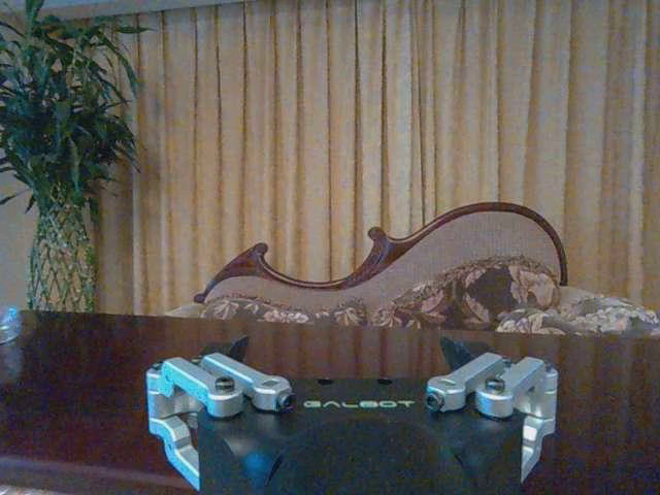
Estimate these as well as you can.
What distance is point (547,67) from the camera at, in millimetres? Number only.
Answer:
2178
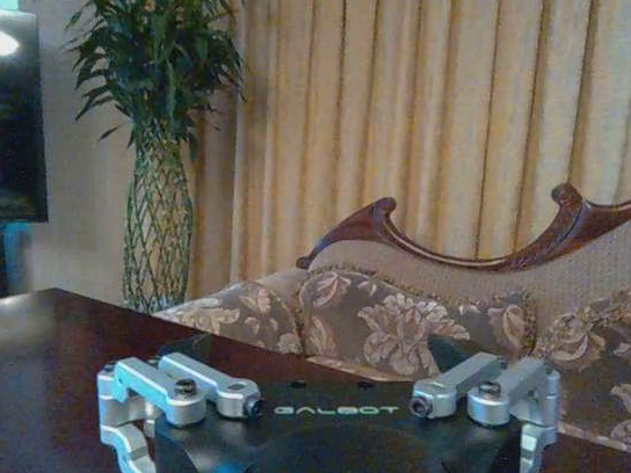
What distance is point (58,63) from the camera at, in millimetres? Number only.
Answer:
2337
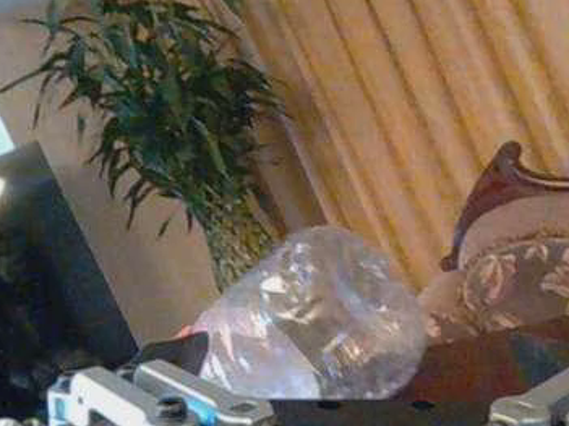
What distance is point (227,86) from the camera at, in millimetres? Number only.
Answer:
2167
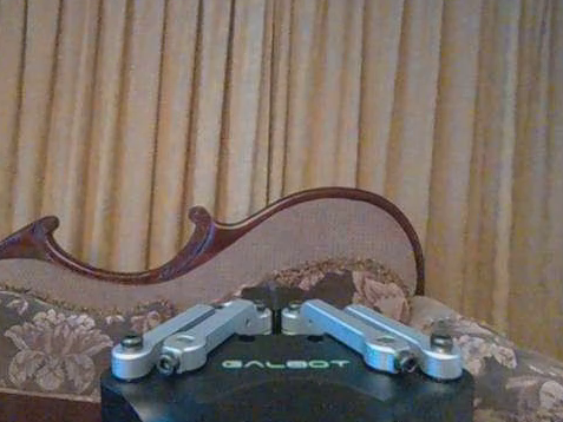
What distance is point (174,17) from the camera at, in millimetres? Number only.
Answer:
2136
